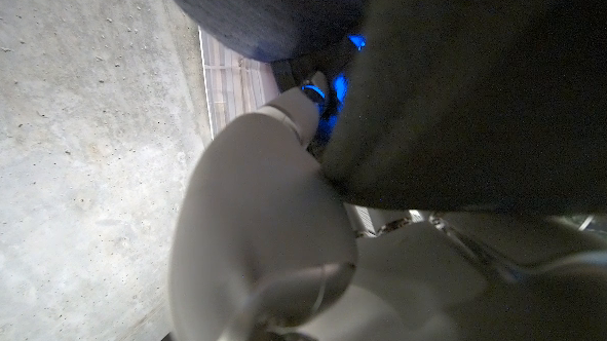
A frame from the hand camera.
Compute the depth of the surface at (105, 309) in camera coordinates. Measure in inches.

roughly 29.2in

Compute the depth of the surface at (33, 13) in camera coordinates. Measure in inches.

roughly 18.8in

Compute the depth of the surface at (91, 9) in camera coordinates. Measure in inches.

roughly 21.5in

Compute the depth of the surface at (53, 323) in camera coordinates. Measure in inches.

roughly 25.0in

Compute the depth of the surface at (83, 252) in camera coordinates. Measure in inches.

roughly 25.7in

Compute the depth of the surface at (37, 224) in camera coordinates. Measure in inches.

roughly 22.0in

